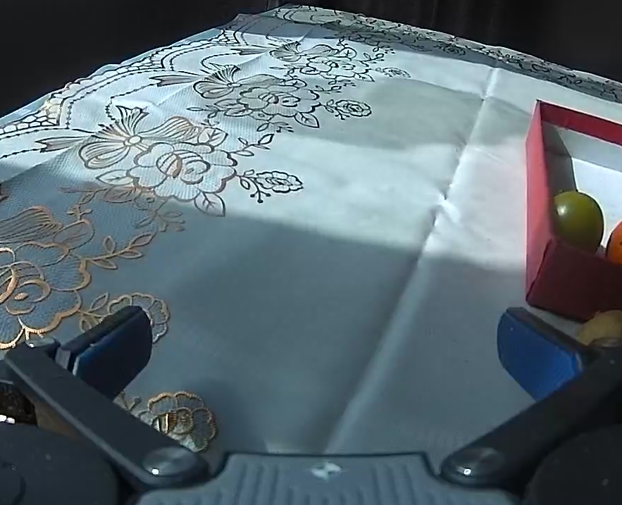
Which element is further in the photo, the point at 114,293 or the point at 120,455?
the point at 114,293

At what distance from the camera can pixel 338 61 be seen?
18.24 inches

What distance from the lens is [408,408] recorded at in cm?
17.0

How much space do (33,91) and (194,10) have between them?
0.27 metres

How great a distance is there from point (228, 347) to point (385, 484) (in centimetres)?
12.7

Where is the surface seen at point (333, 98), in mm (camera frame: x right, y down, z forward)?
(16, -113, 376)

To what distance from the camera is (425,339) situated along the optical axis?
19.7 centimetres

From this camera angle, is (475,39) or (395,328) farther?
(475,39)

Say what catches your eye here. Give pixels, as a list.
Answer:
- box (539, 230)

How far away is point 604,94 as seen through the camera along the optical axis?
1.668 ft

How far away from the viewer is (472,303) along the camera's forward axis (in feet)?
0.71

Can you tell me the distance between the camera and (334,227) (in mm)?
249

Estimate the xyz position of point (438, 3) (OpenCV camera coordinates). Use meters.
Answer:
(0.235, -0.453, 0.869)

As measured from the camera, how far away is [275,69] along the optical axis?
425mm

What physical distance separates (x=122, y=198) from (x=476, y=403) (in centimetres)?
18.6

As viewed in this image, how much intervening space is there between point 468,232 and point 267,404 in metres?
0.14

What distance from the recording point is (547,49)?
118.5cm

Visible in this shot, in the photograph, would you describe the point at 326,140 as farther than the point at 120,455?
Yes
